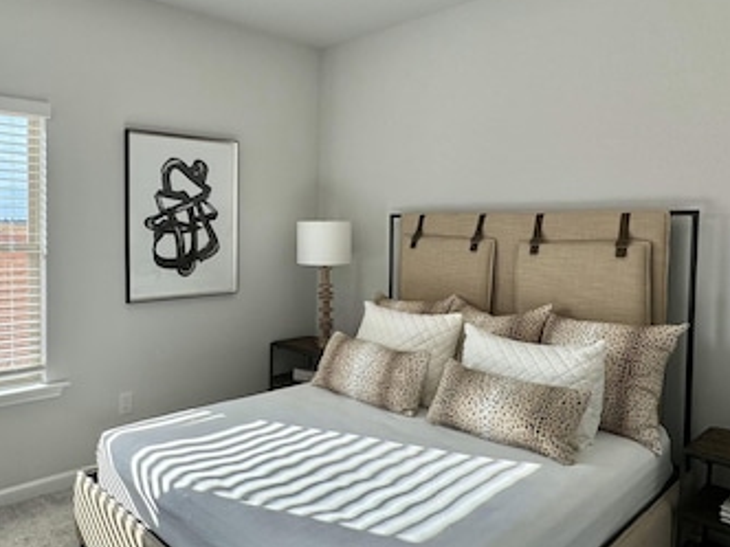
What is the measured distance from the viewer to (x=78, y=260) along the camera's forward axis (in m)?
2.98

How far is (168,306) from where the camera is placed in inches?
137

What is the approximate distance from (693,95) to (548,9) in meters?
0.86

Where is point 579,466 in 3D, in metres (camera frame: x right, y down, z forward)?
(0.74, 0.70, 2.36)

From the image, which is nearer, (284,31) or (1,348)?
(1,348)

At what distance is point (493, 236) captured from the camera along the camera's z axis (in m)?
3.50

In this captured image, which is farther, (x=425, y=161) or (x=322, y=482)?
(x=425, y=161)

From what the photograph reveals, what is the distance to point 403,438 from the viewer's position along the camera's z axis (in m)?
2.51

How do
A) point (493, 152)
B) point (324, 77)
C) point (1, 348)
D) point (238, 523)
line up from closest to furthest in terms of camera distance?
point (238, 523) → point (1, 348) → point (493, 152) → point (324, 77)

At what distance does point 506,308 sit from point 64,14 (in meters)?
2.90

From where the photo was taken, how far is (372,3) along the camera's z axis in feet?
11.6

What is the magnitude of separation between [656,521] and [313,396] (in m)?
1.45

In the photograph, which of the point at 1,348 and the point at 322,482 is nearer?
the point at 322,482

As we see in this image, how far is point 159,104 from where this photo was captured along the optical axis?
10.9 feet

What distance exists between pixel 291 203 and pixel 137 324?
1481 millimetres

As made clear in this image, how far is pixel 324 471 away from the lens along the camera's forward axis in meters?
2.11

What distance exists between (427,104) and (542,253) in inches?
48.1

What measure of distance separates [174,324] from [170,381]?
0.36 metres

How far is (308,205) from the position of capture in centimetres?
440

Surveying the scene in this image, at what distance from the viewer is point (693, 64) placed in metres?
3.00

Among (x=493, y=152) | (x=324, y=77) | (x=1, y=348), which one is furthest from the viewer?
(x=324, y=77)

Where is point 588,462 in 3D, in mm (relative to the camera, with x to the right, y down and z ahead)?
(786, 696, 2425)

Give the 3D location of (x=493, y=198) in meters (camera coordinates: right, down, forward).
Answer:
(0.70, -0.44, 3.60)
